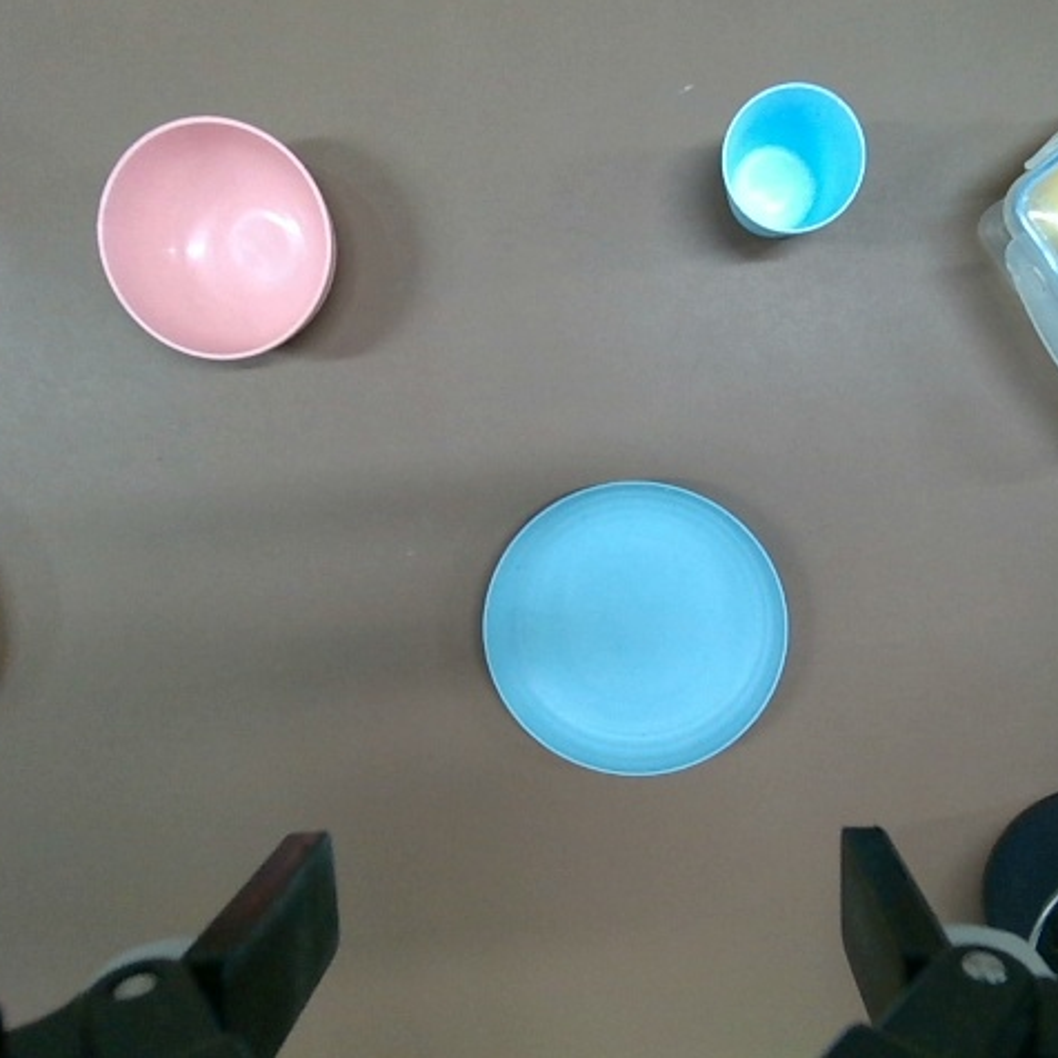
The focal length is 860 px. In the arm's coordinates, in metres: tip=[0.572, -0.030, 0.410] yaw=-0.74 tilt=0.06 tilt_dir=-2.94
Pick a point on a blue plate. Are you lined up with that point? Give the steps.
Blue plate: pixel (636, 627)
Spot straight below the gripper: (646, 516)
Gap right in the image ≈ -0.007 m
Gap up in the image ≈ -0.077 m
Image right, in the arm's axes = (cos(yaw), sin(yaw)) = (cos(-0.74), sin(-0.74)) = (0.738, -0.674)
Image up, in the arm's axes = (-sin(yaw), cos(yaw)) = (0.674, 0.738)
Move = gap right × image right + gap up × image up = -0.007 × (0.738, -0.674) + (-0.077) × (0.674, 0.738) = (-0.057, -0.052) m
Goal = tip + move = (0.572, -0.030) + (-0.057, -0.052) = (0.515, -0.082) m
Length of the move = √((-0.057)² + (-0.052)²) = 0.077 m
Lined up (within 0.02 m)? 0.077 ≥ 0.02, so no
